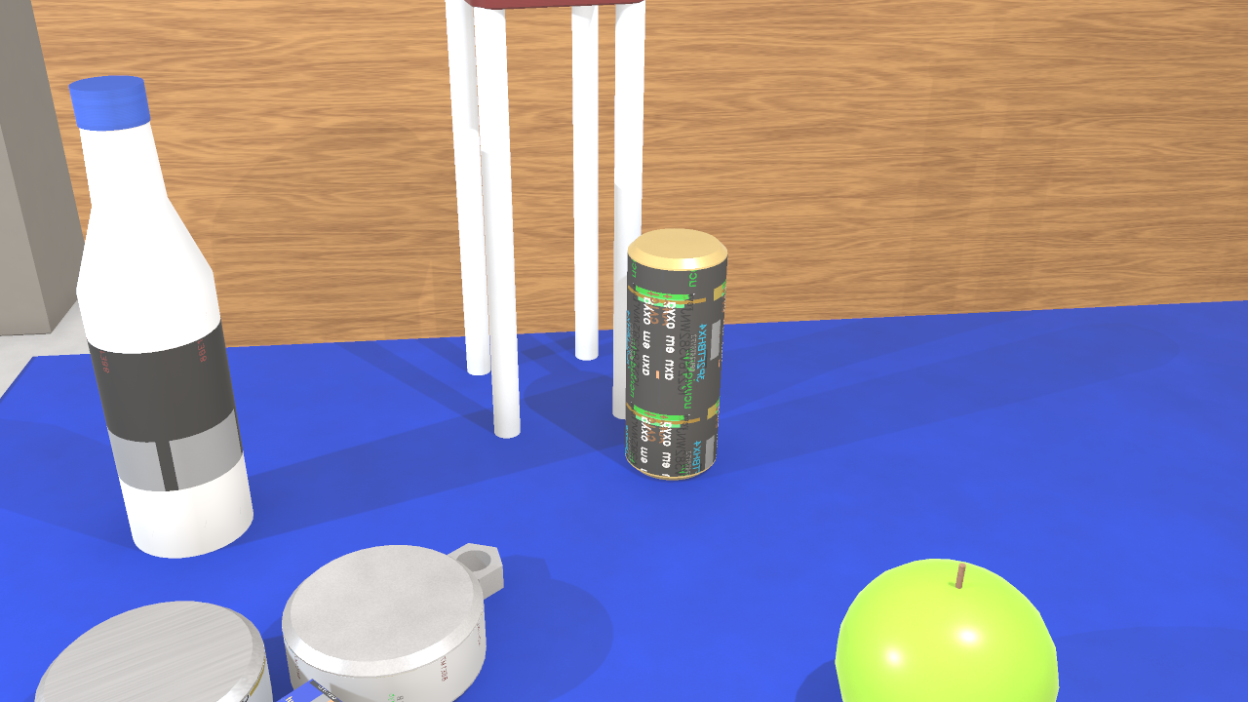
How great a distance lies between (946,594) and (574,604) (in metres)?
0.18

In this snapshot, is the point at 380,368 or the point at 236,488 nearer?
the point at 236,488

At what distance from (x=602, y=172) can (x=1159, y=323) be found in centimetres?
44.8

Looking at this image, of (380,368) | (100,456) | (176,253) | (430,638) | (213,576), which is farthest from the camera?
(380,368)

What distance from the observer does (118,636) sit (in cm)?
45.0

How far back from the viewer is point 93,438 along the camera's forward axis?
656mm

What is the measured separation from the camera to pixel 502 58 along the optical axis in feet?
1.85

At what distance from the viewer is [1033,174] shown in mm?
972

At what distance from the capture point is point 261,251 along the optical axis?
35.93 inches

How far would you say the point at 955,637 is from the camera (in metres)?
0.40

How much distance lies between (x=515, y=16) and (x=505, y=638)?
52.7 centimetres

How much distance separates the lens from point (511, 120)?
2.923ft

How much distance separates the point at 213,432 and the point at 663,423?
0.758 ft

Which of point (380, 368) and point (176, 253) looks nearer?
point (176, 253)

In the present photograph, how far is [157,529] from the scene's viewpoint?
1.791ft

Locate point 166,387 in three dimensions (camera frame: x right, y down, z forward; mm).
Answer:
(-213, 17, 513)

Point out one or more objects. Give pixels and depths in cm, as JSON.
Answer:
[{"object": "bottle", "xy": [155, 337], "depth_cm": 50.1}]

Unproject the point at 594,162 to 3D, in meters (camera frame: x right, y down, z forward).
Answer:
(-0.019, -0.119, 0.694)
